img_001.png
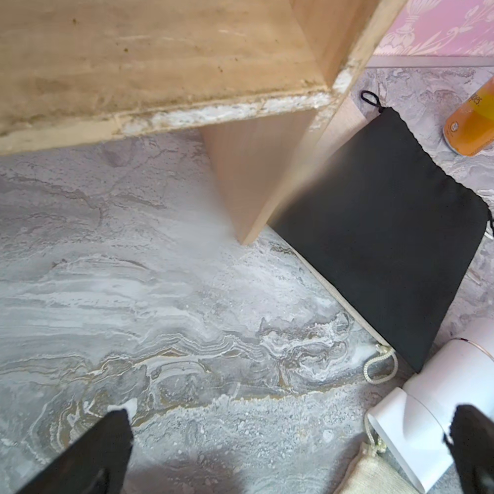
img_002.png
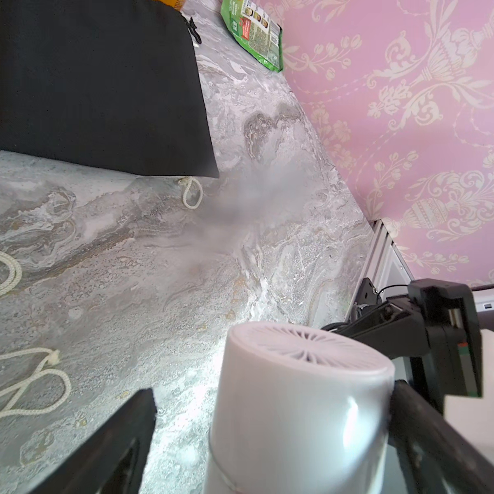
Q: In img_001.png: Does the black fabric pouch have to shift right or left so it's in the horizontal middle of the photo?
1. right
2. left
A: 2
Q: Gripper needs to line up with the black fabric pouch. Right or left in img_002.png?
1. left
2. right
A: 1
